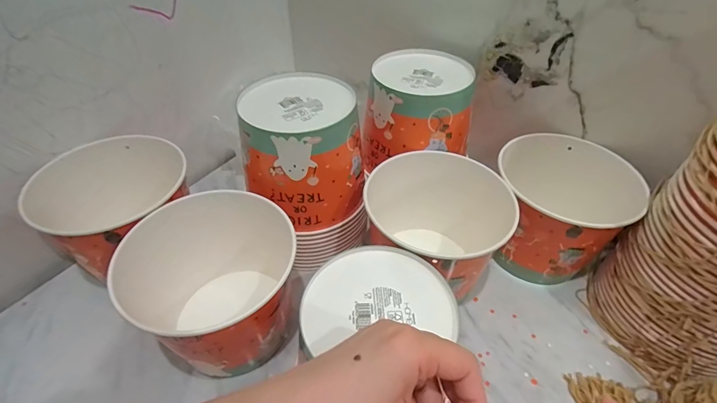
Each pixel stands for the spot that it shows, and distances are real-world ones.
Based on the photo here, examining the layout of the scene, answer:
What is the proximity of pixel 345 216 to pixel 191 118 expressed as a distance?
29.9 centimetres

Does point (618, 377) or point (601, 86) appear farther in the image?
point (601, 86)

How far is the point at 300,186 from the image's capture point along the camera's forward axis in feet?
1.322

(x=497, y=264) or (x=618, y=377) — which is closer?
(x=618, y=377)

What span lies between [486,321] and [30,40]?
0.581m

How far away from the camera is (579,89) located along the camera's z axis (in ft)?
1.500

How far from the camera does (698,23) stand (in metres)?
0.363

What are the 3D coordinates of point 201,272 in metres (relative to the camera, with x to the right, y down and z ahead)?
(-0.189, 0.085, 0.446)

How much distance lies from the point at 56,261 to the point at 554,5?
27.01 inches

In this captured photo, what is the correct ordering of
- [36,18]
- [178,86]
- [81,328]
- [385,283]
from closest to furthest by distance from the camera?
1. [385,283]
2. [36,18]
3. [81,328]
4. [178,86]

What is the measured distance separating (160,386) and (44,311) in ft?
0.616

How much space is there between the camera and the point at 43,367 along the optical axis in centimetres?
40.0

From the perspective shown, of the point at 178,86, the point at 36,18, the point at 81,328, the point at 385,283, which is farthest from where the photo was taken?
the point at 178,86

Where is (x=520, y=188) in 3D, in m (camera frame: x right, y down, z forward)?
(0.222, -0.018, 0.508)

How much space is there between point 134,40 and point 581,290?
634 mm

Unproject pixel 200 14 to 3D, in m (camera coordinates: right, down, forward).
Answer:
(-0.220, -0.260, 0.517)

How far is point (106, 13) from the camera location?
1.357 feet

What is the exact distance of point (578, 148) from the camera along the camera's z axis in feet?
1.571

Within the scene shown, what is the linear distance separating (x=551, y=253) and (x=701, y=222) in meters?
0.136

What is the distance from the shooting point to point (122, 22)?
1.423 feet

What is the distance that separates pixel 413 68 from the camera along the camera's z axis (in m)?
0.485

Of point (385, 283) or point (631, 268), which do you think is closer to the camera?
point (385, 283)

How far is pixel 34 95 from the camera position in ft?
1.289
